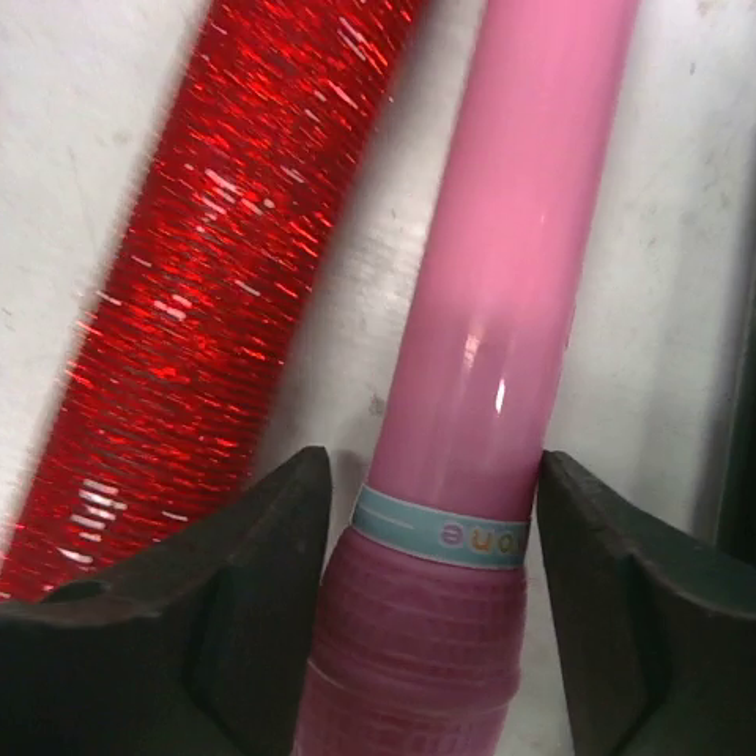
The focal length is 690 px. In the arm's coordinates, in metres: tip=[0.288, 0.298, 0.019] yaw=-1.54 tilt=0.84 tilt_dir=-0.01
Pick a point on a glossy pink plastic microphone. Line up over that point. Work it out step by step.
Glossy pink plastic microphone: at (419, 615)
Where the gripper would land: (431, 460)
Error right in the picture ≈ -0.004 m
Error up in the picture ≈ -0.024 m
Picture right, in the arm's axes = (cos(yaw), sin(yaw)) = (cos(-1.54), sin(-1.54)) = (0.031, -1.000)
Picture up, in the arm's axes = (-sin(yaw), cos(yaw)) = (1.000, 0.031)
Move = error right × picture right + error up × picture up = -0.004 × (0.031, -1.000) + (-0.024) × (1.000, 0.031) = (-0.024, 0.003) m
Target = tip + move = (0.288, 0.298) + (-0.024, 0.003) = (0.264, 0.301) m
Distance to move = √((-0.024)² + 0.003²) = 0.024 m
Lined up before the move (within 0.02 m)? 0.024 ≥ 0.02, so no
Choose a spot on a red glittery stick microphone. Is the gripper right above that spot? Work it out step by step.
Red glittery stick microphone: at (188, 326)
Where the gripper would land: (431, 460)
Error right in the picture ≈ -0.045 m
Error up in the picture ≈ 0.028 m
Picture right, in the arm's axes = (cos(yaw), sin(yaw)) = (cos(-1.54), sin(-1.54)) = (0.031, -1.000)
Picture up, in the arm's axes = (-sin(yaw), cos(yaw)) = (1.000, 0.031)
Move = error right × picture right + error up × picture up = -0.045 × (0.031, -1.000) + 0.028 × (1.000, 0.031) = (0.027, 0.046) m
Target = tip + move = (0.288, 0.298) + (0.027, 0.046) = (0.315, 0.344) m
Distance to move = √(0.027² + 0.046²) = 0.053 m
Lined up (within 0.02 m)? 0.053 ≥ 0.02, so no
